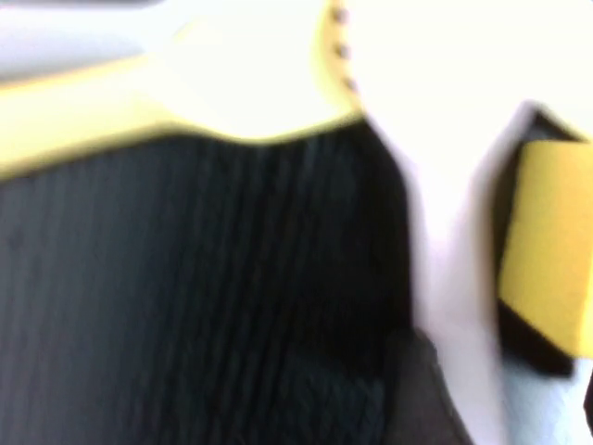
Range to pixel (524, 363)? A rough figure will do.
Answer: Pixel (524, 363) sits about 0.13 meters away.
How much distance lies between pixel (278, 373) and pixel (312, 348), point to point? A rough figure will do.
Answer: My estimate is 0.01 meters.
More than 0.07 meters between the camera and pixel (203, 104)? True or false?
Answer: True
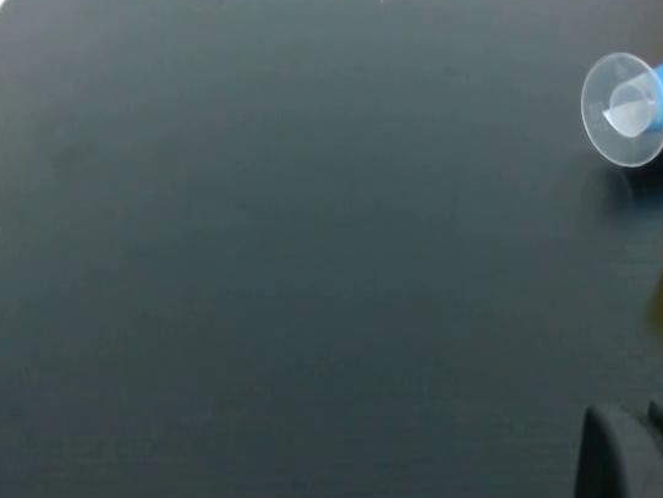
Range to pixel (600, 56)? A rough figure will do.
Answer: Pixel (600, 56) sits about 0.44 meters away.
How much distance lies between pixel (575, 163) and pixel (412, 346), point to point? A rough figure will do.
Answer: My estimate is 0.15 meters.
More than 0.6 meters between the camera and pixel (462, 360)? True or false?
Answer: False
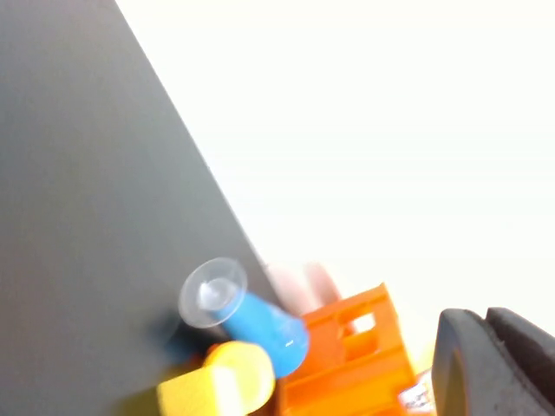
Range to pixel (474, 341)? A rough figure will do.
Answer: Pixel (474, 341) sits about 0.09 meters away.
How much distance lies between pixel (199, 282) and pixel (508, 34), point to point? A rough figure will do.
Answer: My estimate is 0.41 meters.
More than 1.3 meters between the camera and pixel (508, 34)? True or false?
Answer: False
